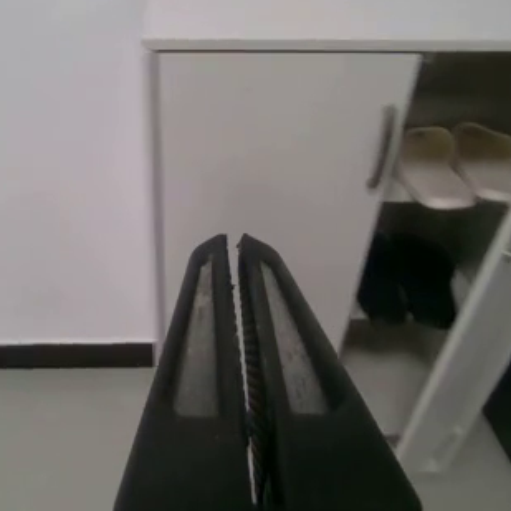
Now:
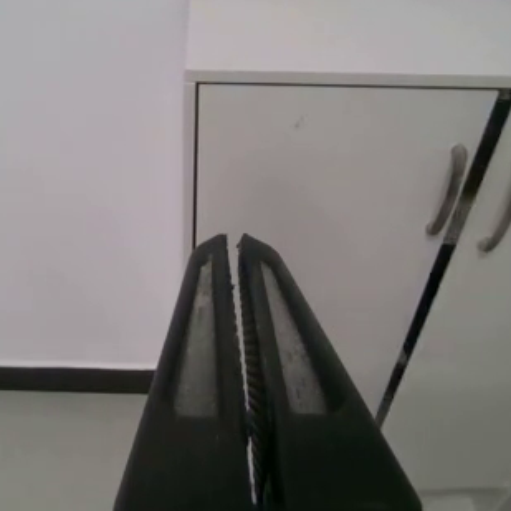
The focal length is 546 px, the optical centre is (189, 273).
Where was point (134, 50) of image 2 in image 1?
[101, 33]
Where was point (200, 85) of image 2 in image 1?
[159, 53]
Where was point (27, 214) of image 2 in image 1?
[3, 193]
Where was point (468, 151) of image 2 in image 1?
[398, 110]
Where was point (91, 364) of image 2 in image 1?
[70, 340]
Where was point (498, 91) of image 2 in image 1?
[421, 54]
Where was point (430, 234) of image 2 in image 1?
[370, 187]
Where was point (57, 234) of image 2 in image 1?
[33, 212]
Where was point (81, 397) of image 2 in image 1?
[61, 373]
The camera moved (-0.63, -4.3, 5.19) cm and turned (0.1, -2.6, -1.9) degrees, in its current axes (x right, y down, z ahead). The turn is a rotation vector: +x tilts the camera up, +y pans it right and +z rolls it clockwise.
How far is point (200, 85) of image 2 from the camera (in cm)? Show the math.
Same point in image 1: (159, 53)
Lens distortion: small
With the camera's turn undone = (159, 53) rotated by (-0.1, 2.6, 1.9) degrees = (191, 54)
Parallax in y = 54 - 85 = -31 px
Pixels from centre = 54 - 273 = -219 px
Depth = (focal length · move down - pixels from centre · move ahead) / parallax = (546 · (-4.3) - (-219) · 5.19) / (-31) = (-2347.8 - (-1136.61)) / (-31) = -1211.19 / (-31) = 39.1 cm
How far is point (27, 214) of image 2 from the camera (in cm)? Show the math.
Same point in image 1: (3, 193)
Lens distortion: small
With the camera's turn undone = (3, 193) rotated by (-0.1, 2.6, 1.9) degrees = (33, 189)
Parallax in y = 189 - 214 = -25 px
Pixels from centre = 189 - 273 = -84 px
Depth = (focal length · move down - pixels from centre · move ahead) / parallax = (546 · (-4.3) - (-84) · 5.19) / (-25) = (-2347.8 - (-435.96)) / (-25) = -1911.84 / (-25) = 76.5 cm
